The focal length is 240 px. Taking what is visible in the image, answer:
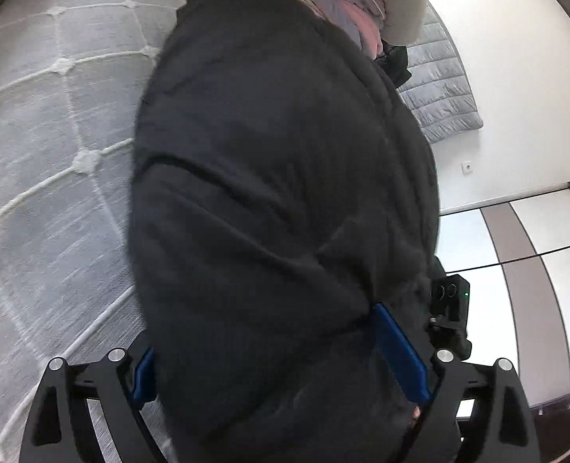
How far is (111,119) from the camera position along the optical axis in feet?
0.333

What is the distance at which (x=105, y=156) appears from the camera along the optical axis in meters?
0.099

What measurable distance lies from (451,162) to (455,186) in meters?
0.208

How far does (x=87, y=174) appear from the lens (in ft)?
0.294

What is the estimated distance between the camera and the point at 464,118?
1.286 metres

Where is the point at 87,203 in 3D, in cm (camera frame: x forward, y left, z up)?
(8.8, 9.3, 1.4)

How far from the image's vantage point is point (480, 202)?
1.570 metres

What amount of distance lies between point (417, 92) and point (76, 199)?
1882 millimetres

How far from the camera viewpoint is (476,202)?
159.5 cm

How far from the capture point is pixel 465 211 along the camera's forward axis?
1.679 metres

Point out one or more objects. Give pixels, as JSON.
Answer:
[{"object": "grey quilted bed cover", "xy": [43, 170]}, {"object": "thick black padded jacket", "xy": [280, 201]}]

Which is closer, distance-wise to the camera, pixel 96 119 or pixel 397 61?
pixel 96 119

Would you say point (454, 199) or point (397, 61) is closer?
point (397, 61)

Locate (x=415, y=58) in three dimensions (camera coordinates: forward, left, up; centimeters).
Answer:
(118.8, -90.0, 119.2)

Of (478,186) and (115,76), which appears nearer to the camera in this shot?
(115,76)

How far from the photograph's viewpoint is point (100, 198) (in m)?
0.094

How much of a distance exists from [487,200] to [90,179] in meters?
2.321

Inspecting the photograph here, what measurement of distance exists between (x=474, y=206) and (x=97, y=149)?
7.525 feet
